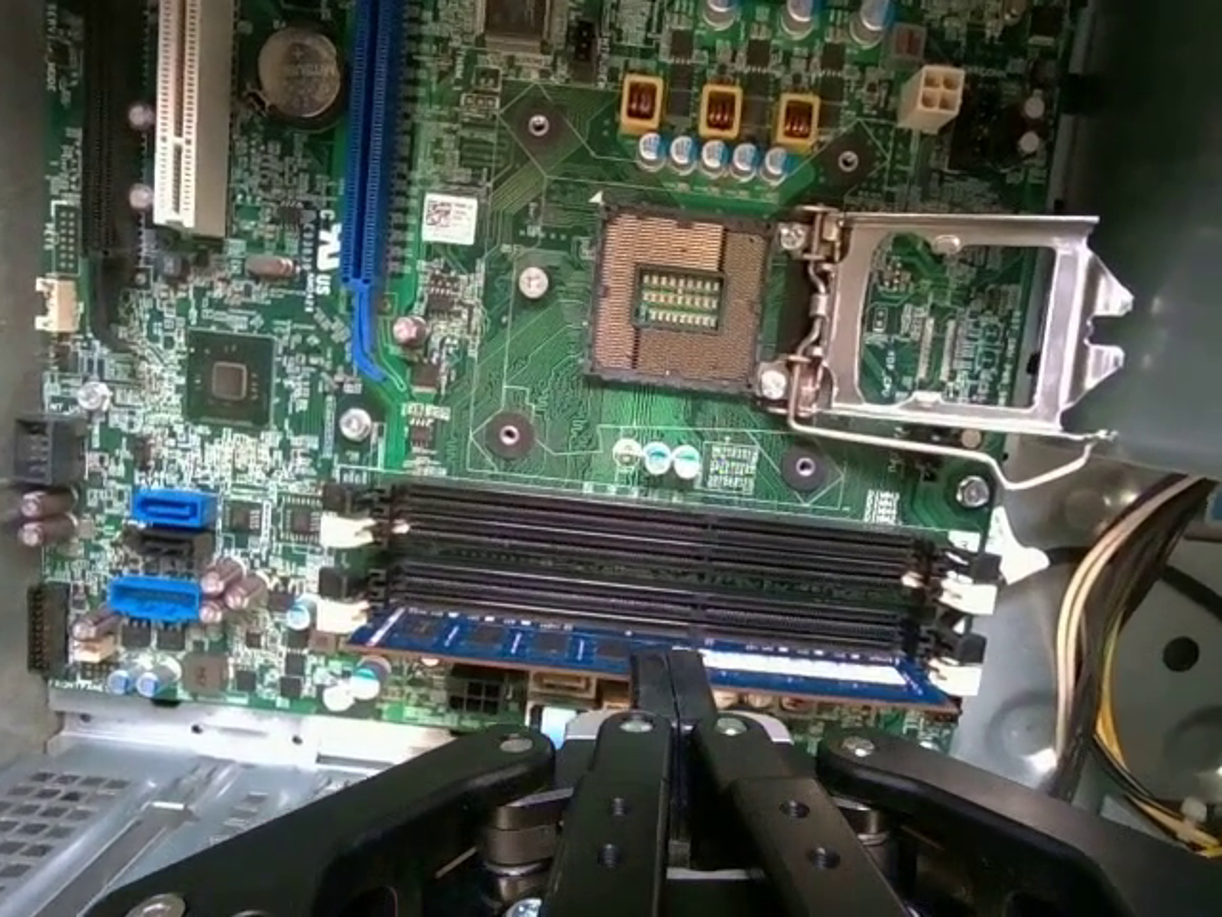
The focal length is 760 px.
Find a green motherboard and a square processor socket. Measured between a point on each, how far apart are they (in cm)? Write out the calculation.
Green motherboard: at (518, 365), depth: about 18.9 cm
Square processor socket: at (682, 291), depth: about 18.5 cm
Offset across the image: about 4.4 cm
Depth offset = 18.9 - 18.5 = 0.4 cm
Total distance = sqrt(offset across the image^2 + depth offset^2) = sqrt(4.4^2 + 0.4^2) = 4.4 cm
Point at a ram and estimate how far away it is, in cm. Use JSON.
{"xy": [802, 669], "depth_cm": 17.9}
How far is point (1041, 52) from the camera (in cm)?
17.8
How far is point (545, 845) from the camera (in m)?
0.11
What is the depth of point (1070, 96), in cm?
18.5
